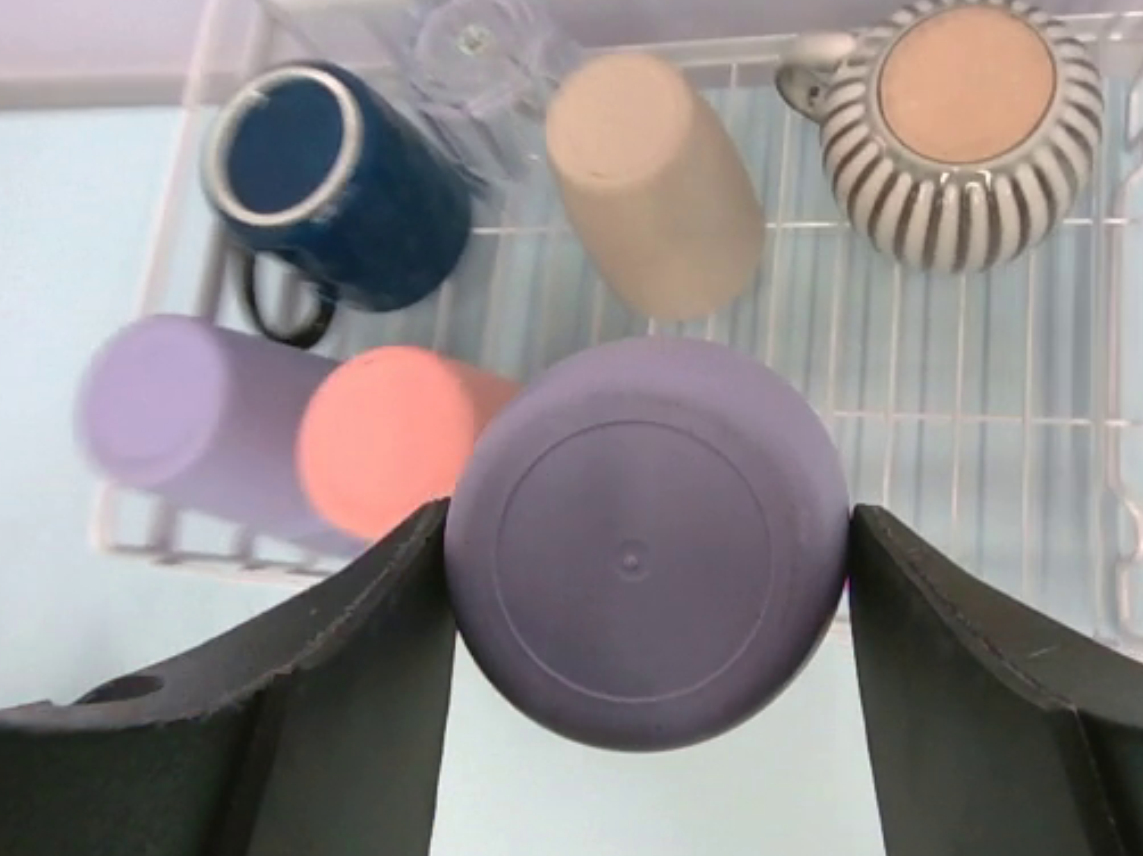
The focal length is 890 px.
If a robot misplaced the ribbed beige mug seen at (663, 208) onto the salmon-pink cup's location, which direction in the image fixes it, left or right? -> Right
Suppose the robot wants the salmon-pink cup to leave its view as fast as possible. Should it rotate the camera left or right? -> Right
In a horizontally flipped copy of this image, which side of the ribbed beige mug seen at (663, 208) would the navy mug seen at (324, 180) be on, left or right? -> Right
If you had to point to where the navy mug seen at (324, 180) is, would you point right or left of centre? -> Left
